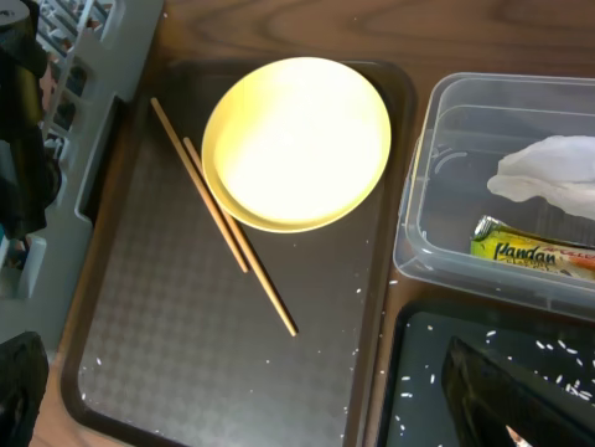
Would you need to slide right to line up with the white napkin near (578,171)? Reply YES or NO. YES
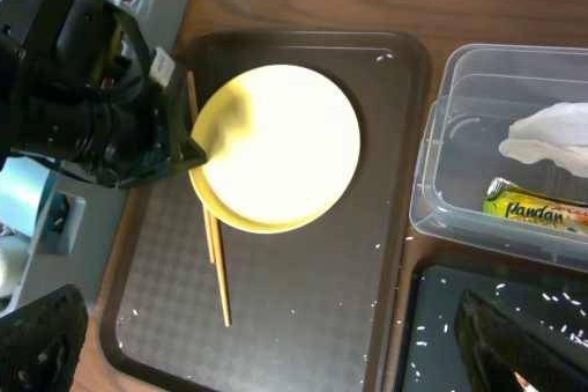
Would you need to slide right to line up with the white napkin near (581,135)? Reply YES or NO. YES
